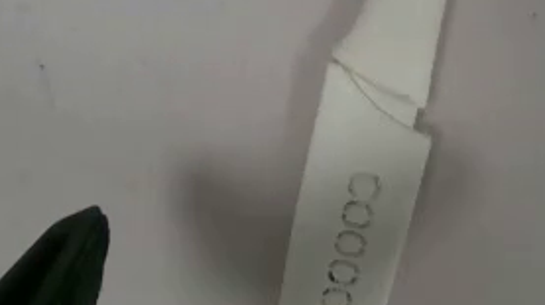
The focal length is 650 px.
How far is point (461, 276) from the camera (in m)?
0.17
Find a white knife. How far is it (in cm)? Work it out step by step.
Pixel: (368, 146)
Edges: (301, 184), (412, 209)
Size in the image = sqrt((412 - 301)**2 + (209 - 184)**2) = 114 px
True size ~ 2.8 cm
Depth = focal length * true size / size in the image = 650 * 2.8 / 114 = 16.0 cm
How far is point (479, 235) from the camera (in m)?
0.17
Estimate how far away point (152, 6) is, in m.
0.15
